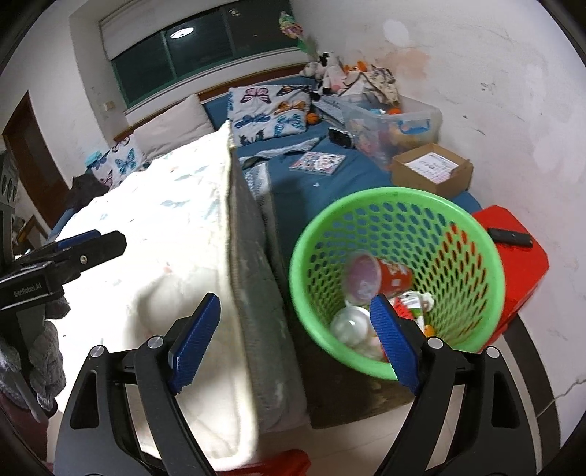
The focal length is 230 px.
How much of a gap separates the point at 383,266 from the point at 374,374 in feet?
0.642

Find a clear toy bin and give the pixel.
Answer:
(396,125)

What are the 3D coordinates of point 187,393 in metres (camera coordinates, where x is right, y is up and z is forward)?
(-0.091, -0.134, 0.141)

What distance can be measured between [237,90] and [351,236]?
1.511 m

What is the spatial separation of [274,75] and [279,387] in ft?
6.755

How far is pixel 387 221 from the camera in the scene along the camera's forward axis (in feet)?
1.145

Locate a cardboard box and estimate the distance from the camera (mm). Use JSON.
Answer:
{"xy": [432, 172], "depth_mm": 671}

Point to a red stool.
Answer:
(524, 264)

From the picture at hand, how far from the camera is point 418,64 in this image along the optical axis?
25.03 inches

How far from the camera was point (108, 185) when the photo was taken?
53.99 inches

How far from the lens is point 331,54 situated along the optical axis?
1141 mm

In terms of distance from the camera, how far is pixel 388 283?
0.324 metres

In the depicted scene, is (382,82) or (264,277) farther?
(382,82)

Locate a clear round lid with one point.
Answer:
(348,326)

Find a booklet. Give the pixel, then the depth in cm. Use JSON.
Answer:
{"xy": [319, 161], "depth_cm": 96.3}

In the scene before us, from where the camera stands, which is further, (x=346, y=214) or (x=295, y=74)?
(x=295, y=74)

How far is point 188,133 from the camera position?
136.2 centimetres

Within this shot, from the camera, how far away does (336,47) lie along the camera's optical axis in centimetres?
118.1

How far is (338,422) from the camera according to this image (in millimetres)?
295

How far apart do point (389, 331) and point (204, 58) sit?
8.789 feet

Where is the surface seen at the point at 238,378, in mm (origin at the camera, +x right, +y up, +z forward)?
(-44, -112, 148)

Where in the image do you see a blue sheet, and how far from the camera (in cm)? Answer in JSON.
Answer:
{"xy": [311, 183], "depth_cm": 86.1}

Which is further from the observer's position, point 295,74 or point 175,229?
point 295,74
